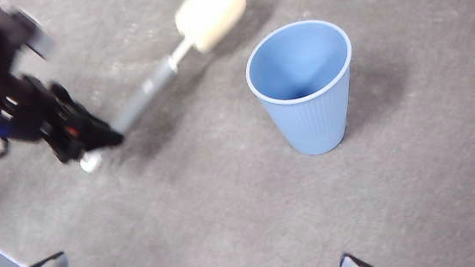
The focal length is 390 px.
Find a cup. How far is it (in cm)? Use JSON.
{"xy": [299, 66], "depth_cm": 35.6}
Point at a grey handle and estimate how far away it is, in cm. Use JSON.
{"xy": [167, 69], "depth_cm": 47.2}
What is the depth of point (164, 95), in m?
0.50
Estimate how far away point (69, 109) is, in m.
0.39
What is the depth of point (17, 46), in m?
0.32
